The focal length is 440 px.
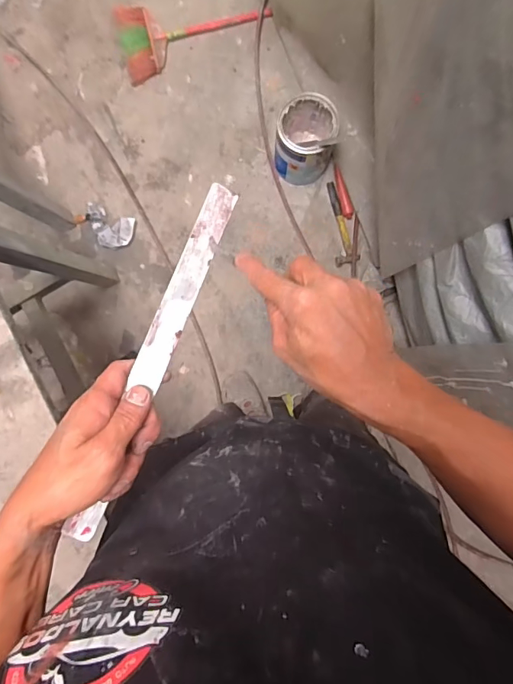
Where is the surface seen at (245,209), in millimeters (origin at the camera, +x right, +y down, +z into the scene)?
(-35, -419, 1381)

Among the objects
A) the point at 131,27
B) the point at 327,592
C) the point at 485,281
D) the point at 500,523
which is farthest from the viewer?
the point at 131,27

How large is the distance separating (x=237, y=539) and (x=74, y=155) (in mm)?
1457

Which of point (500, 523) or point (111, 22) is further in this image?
point (111, 22)

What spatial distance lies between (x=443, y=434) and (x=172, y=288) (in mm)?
232

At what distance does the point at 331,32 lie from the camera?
119.9 cm

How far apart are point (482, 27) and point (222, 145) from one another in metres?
0.902

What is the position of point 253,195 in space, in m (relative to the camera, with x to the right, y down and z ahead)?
(-0.008, -0.465, 1.380)

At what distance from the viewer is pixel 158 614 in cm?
22.4

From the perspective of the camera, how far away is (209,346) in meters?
1.362

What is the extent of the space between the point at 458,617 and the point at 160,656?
14.6cm

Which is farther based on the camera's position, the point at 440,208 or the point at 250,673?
the point at 440,208

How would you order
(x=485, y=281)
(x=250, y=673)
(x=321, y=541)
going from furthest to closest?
(x=485, y=281), (x=321, y=541), (x=250, y=673)

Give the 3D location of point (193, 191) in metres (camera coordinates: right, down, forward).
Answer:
(-0.201, -0.479, 1.393)

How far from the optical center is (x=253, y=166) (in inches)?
54.79

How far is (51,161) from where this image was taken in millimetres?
1403

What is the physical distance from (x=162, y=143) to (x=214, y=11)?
1.545ft

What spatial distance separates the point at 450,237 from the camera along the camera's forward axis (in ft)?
2.905

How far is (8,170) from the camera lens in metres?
1.380

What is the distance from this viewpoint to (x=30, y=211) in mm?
1179

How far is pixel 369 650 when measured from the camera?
19.1cm

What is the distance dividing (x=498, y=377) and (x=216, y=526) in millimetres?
703

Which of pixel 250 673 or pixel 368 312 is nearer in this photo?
pixel 250 673
